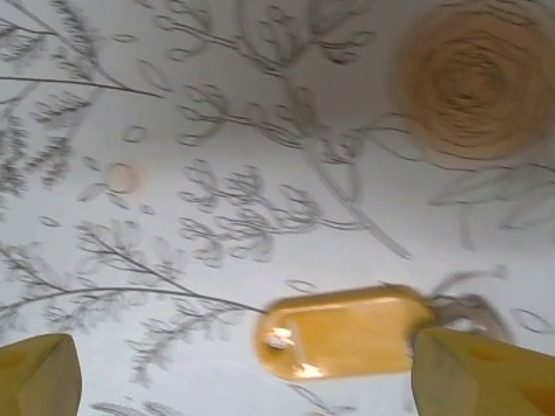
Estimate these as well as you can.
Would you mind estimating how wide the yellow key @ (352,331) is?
2.4cm
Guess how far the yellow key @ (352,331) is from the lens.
14.3cm
